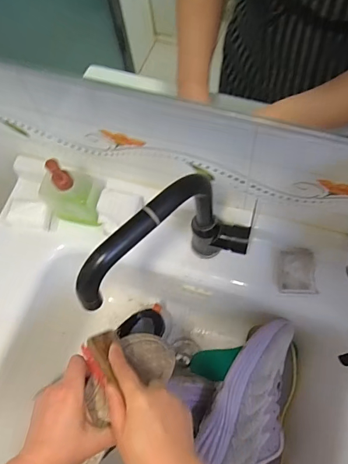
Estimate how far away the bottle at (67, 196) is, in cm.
58.9
